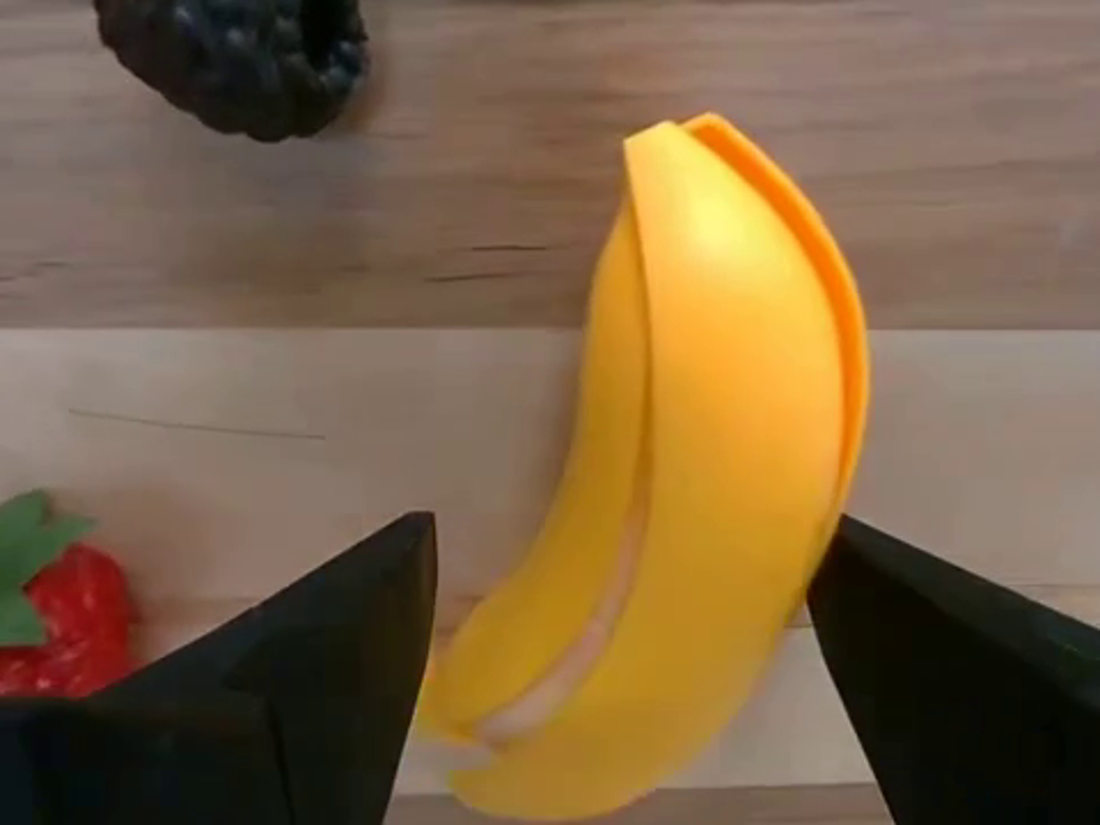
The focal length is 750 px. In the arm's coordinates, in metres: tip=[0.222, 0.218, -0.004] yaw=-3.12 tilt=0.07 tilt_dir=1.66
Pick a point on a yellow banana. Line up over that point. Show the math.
Yellow banana: pixel (672, 459)
Spot straight below the gripper: (632, 541)
Error right in the picture ~ 0.003 m
Error up in the picture ~ 0.024 m
Picture right, in the arm's axes = (cos(yaw), sin(yaw)) = (cos(-3.12), sin(-3.12)) = (-1.000, -0.022)
Picture up, in the arm's axes = (-sin(yaw), cos(yaw)) = (0.022, -1.000)
Move = error right * picture right + error up * picture up = 0.003 * (-1.000, -0.022) + 0.024 * (0.022, -1.000) = (-0.002, -0.024) m
Goal = tip + move = (0.222, 0.218) + (-0.002, -0.024) = (0.220, 0.194) m
Distance to move = sqrt((-0.002)**2 + (-0.024)**2) = 0.024 m
Lined up before moving (within 0.02 m)? 0.024 >= 0.02, so no
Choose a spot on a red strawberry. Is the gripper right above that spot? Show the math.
Red strawberry: pixel (10, 619)
Spot straight below the gripper: (632, 541)
Error right in the picture ~ -0.077 m
Error up in the picture ~ 0.002 m
Picture right, in the arm's axes = (cos(yaw), sin(yaw)) = (cos(-3.12), sin(-3.12)) = (-1.000, -0.022)
Picture up, in the arm's axes = (-sin(yaw), cos(yaw)) = (0.022, -1.000)
Move = error right * picture right + error up * picture up = -0.077 * (-1.000, -0.022) + 0.002 * (0.022, -1.000) = (0.077, 0.000) m
Goal = tip + move = (0.222, 0.218) + (0.077, 0.000) = (0.299, 0.218) m
Distance to move = sqrt(0.077**2 + 0.000**2) = 0.077 m
Lined up (within 0.02 m)? 0.077 >= 0.02, so no
